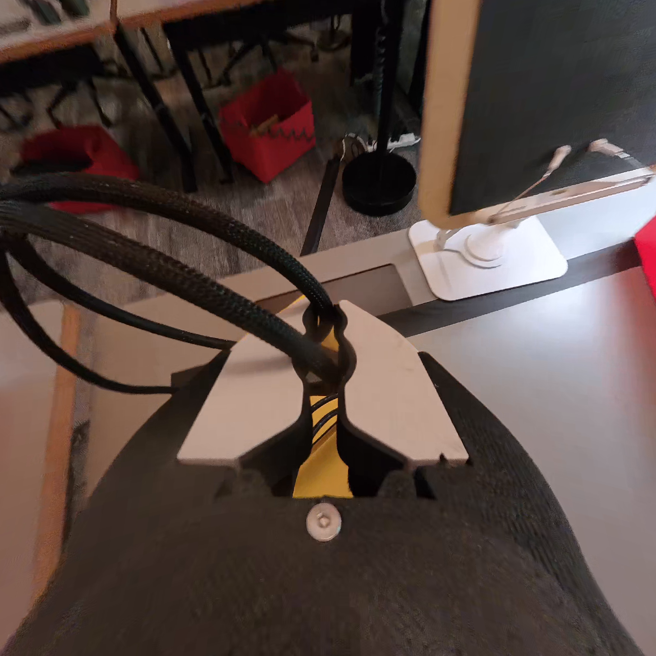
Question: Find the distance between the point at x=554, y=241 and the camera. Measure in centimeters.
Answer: Around 50.2 centimetres.

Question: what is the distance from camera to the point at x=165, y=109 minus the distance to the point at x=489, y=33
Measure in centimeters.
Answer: Around 120.1 centimetres.

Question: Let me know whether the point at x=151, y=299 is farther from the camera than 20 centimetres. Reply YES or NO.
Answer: YES.

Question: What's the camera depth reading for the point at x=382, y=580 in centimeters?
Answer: Around 4.4 centimetres.

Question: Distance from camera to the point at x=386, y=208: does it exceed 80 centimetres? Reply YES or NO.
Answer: YES.

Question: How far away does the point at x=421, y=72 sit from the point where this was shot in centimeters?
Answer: Around 159.6 centimetres.

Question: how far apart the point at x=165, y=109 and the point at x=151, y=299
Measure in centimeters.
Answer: Around 148.4 centimetres.

